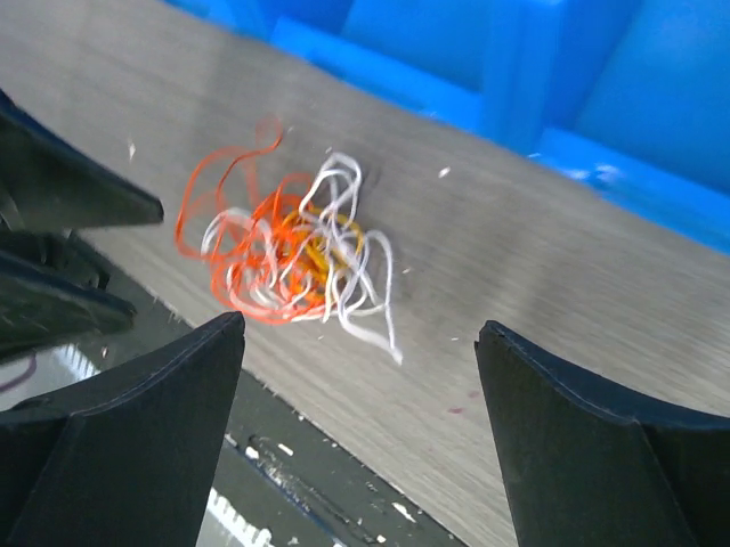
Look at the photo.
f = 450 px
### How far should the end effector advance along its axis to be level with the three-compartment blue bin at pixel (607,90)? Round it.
Projected onto the approach axis, the distance from the fingertips to the three-compartment blue bin at pixel (607,90) comes to 5 inches.

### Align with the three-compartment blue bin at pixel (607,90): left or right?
Horizontally, the three-compartment blue bin at pixel (607,90) is offset from the gripper to the right.

